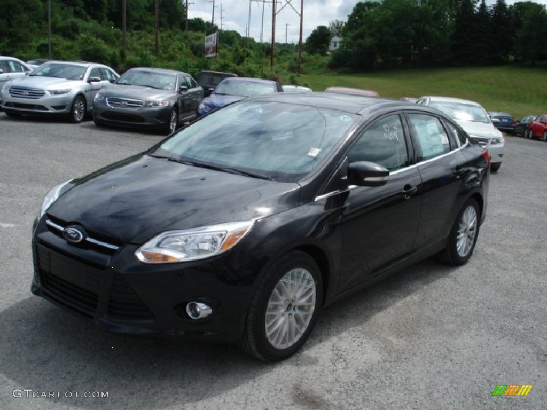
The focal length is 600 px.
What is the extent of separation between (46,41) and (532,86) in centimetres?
6077

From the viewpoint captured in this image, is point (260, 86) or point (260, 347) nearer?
point (260, 347)

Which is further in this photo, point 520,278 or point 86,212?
point 520,278

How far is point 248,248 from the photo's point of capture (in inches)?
131

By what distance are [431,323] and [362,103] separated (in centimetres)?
181

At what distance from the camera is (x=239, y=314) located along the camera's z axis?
3.38 meters

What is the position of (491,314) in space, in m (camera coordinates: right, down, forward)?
(1.76, 0.89, 4.81)

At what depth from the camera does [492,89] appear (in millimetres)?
76875

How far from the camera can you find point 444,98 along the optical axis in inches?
596

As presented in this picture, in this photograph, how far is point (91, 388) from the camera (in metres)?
3.21

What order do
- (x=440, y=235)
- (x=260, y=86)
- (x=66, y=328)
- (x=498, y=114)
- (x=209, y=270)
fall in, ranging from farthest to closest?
(x=498, y=114) → (x=260, y=86) → (x=440, y=235) → (x=66, y=328) → (x=209, y=270)

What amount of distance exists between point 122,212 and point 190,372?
1.01 m

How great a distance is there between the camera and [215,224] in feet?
11.0

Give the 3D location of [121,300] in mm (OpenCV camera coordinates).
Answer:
(-835, 524, 3279)

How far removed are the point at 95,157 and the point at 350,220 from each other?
7561 mm

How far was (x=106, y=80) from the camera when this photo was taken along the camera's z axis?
16875 mm

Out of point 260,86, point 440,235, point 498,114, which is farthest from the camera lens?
point 498,114

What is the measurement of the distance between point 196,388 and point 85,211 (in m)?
1.23

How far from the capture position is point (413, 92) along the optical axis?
71250 mm

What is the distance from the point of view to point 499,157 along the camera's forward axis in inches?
531

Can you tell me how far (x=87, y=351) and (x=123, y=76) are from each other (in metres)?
13.1

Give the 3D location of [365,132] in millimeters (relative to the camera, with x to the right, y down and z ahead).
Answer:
(684, -542, 4434)

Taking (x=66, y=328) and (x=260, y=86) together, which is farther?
(x=260, y=86)
